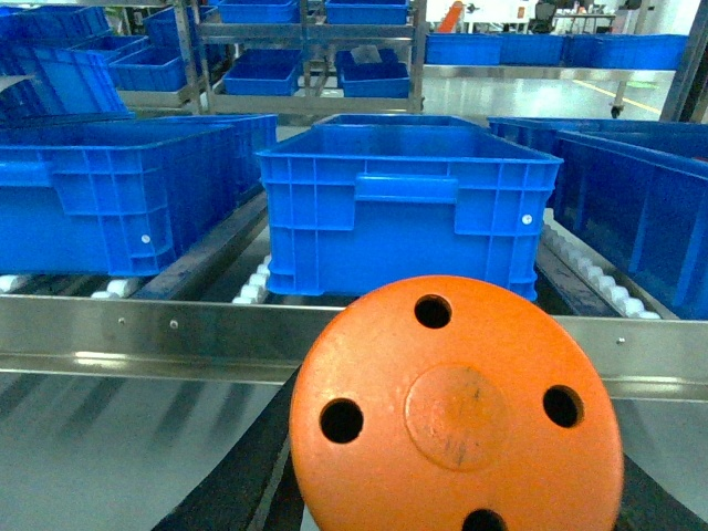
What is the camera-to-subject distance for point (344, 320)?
72 mm

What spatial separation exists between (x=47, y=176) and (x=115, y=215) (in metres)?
0.078

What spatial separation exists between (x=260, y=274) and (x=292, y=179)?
17.3 cm

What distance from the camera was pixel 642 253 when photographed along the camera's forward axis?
1.885 feet

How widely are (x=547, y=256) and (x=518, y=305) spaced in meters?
0.587

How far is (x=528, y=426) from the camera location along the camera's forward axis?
6.5 cm

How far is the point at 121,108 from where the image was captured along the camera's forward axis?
1239 millimetres

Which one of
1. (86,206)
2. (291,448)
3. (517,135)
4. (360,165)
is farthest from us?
(517,135)

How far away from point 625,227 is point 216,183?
64.8 centimetres

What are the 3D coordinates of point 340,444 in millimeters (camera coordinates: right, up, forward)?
(-3, -25, 67)

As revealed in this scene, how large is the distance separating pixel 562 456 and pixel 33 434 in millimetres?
1015

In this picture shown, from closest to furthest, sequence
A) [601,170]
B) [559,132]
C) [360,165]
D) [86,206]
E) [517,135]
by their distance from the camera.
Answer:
[360,165]
[86,206]
[601,170]
[559,132]
[517,135]

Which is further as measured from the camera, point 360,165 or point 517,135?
point 517,135

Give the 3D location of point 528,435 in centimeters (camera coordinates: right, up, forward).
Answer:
(2.5, -2.3, 6.5)

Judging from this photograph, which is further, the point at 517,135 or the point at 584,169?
the point at 517,135

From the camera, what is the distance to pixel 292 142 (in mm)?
596

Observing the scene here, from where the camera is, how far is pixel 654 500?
6.6 cm

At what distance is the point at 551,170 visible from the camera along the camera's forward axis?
0.443 metres

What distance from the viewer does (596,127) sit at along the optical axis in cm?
85.3

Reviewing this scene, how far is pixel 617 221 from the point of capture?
0.632 metres

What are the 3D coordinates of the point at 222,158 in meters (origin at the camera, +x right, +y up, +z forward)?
(-0.252, 0.215, 0.808)

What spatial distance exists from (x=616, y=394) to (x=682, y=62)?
98.6cm

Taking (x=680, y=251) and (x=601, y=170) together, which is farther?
(x=601, y=170)
